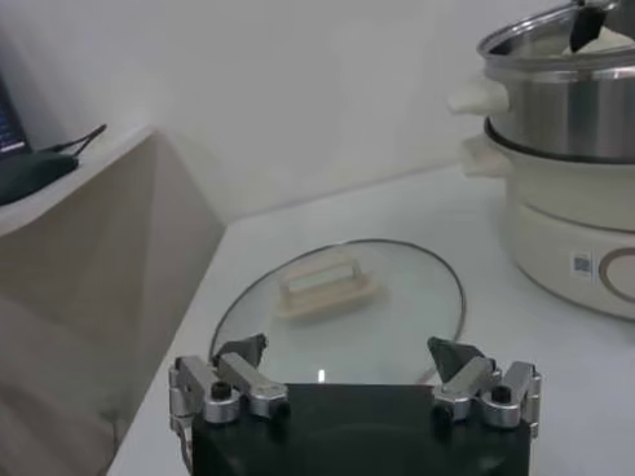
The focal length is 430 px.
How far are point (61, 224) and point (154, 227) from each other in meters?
0.169

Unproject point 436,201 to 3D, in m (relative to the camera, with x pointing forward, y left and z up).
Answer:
(0.614, -0.174, 0.054)

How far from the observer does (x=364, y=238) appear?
58.7cm

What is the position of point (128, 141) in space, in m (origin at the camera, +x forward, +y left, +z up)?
(0.627, 0.274, 0.140)

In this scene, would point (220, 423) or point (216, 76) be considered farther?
point (216, 76)

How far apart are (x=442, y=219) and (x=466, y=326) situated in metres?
0.203

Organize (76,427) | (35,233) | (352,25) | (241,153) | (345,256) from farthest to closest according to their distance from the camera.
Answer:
(76,427) → (35,233) → (241,153) → (352,25) → (345,256)

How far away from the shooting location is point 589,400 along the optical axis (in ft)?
0.976

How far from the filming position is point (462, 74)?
63.3cm

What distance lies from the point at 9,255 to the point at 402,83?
2.591 feet

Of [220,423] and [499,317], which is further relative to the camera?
[499,317]

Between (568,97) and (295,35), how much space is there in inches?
17.54

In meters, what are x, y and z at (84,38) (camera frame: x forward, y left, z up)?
(0.641, 0.345, 0.297)

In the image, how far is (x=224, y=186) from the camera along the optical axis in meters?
0.749

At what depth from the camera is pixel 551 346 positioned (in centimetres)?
34.5

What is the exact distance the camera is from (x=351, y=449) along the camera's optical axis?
0.128m

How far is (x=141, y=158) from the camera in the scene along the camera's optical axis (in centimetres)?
72.7

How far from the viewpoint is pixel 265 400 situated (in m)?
0.146

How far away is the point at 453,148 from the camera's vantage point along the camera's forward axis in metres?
0.691

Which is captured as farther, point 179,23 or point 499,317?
point 179,23

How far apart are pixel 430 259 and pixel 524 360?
17.5 centimetres

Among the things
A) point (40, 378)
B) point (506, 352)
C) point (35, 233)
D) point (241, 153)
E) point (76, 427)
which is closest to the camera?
point (506, 352)

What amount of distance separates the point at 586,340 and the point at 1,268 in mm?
978
